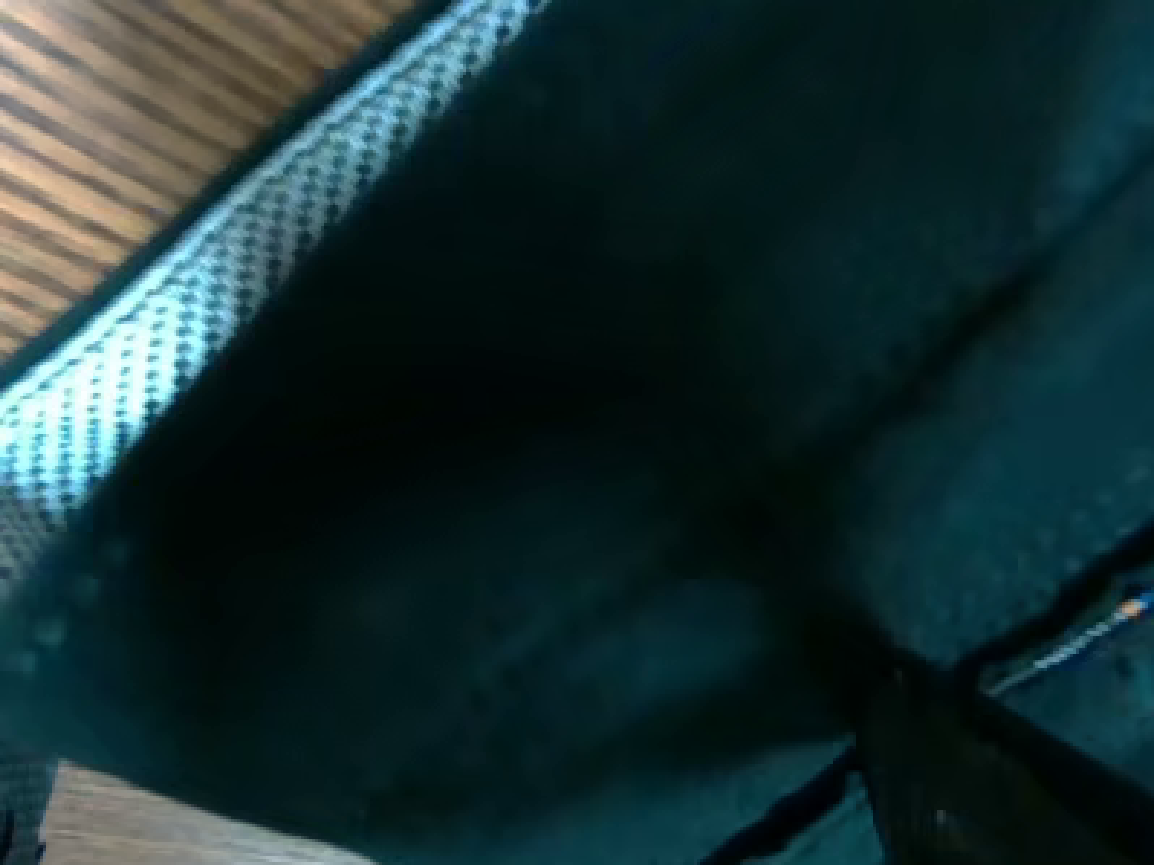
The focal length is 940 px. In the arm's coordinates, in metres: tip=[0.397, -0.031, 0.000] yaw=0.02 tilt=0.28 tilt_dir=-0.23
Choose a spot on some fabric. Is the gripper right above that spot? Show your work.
Fabric: at (845, 296)
Where the gripper would land: (435, 635)
Offset right in the picture ≈ 0.041 m
Offset up in the picture ≈ 0.036 m
Picture right, in the arm's axes = (cos(yaw), sin(yaw)) = (cos(0.02), sin(0.02)) = (1.000, 0.020)
Picture up, in the arm's axes = (-sin(yaw), cos(yaw)) = (-0.020, 1.000)
Move = offset right * picture right + offset up * picture up = 0.041 * (1.000, 0.020) + 0.036 * (-0.020, 1.000) = (0.040, 0.037) m
New position = tip + move = (0.397, -0.031) + (0.040, 0.037) = (0.437, 0.006) m
Distance to move = sqrt(0.040^2 + 0.037^2) = 0.054 m
Lined up (within 0.02 m)? 0.054 >= 0.02, so no
